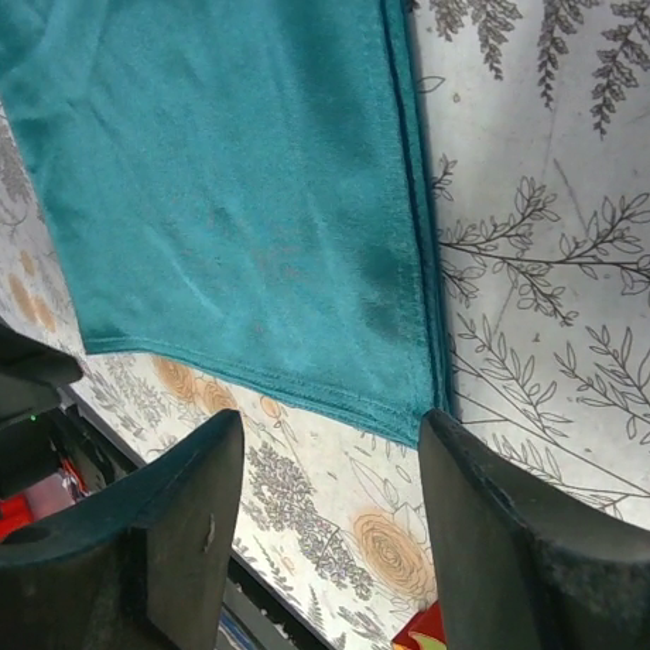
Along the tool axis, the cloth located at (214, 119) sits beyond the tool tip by 10.4 centimeters.
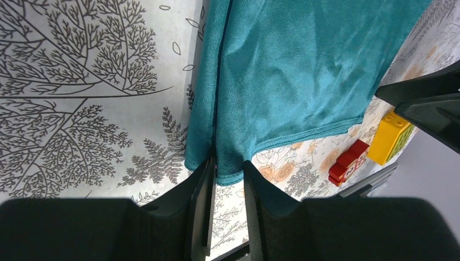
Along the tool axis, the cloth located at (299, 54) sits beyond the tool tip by 6.6 centimeters.
